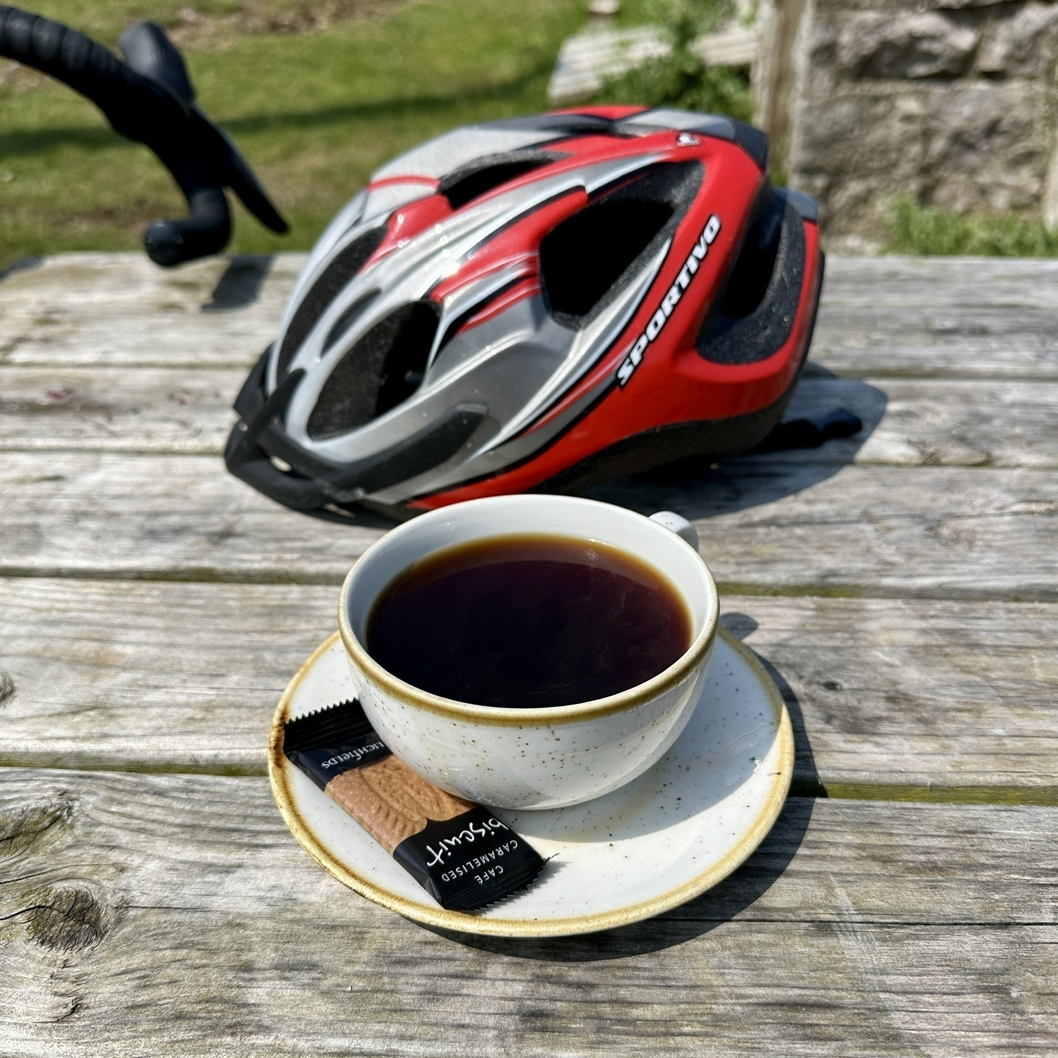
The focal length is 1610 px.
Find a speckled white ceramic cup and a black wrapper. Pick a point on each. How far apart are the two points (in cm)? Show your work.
Speckled white ceramic cup: at (529, 737), depth ≈ 42.0 cm
Black wrapper: at (438, 845), depth ≈ 43.2 cm
Difference across the image ≈ 3.9 cm
Depth difference = 43.2 − 42.0 = 1.2 cm
Distance = √(difference across the image² + depth difference²) = √(3.9² + 1.2²) = 4.1 cm
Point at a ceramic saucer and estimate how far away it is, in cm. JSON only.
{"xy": [590, 836], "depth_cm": 44.5}
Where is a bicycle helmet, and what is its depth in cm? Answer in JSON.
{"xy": [534, 314], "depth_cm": 60.5}
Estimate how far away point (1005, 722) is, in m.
0.512
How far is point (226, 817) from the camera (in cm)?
47.6
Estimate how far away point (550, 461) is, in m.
0.620
